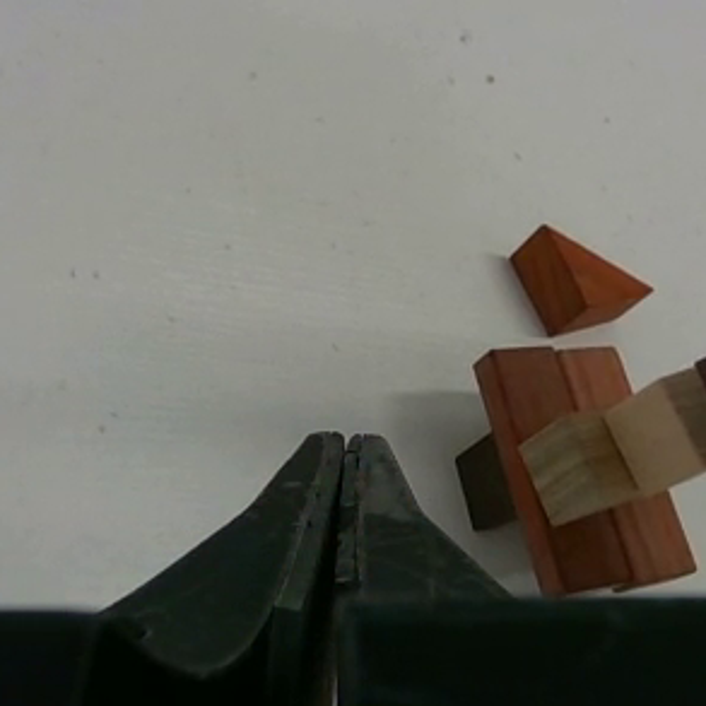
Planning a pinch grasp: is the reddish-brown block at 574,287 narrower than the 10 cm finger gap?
Yes

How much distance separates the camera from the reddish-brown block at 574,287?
15.2 in

